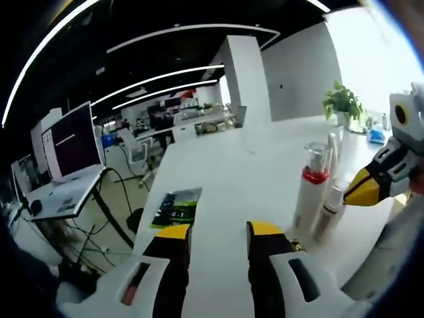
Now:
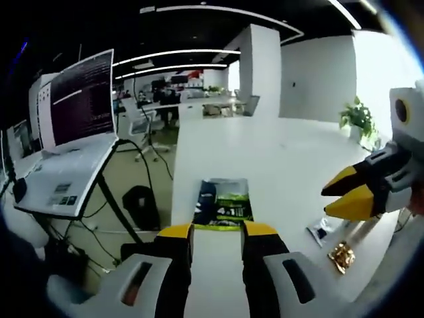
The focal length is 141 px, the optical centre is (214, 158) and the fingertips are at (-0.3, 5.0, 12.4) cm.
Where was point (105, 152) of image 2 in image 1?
[96, 177]
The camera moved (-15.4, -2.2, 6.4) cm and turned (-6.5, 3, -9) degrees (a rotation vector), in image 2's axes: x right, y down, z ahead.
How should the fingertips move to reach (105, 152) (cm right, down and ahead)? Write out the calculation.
In image 1: (96, 177)
Lens distortion: too large to triangulate
Estimated depth ≈ 23.7 cm
Right of the camera ≈ -23.8 cm
Down from the camera ≈ -1.4 cm
Offset = (right, down, depth) − fingertips = (-23.8, -1.4, 23.7) − (-0.3, 5.0, 12.4) = (-23.5, -6.4, 11.3) cm
Between the fingers? no
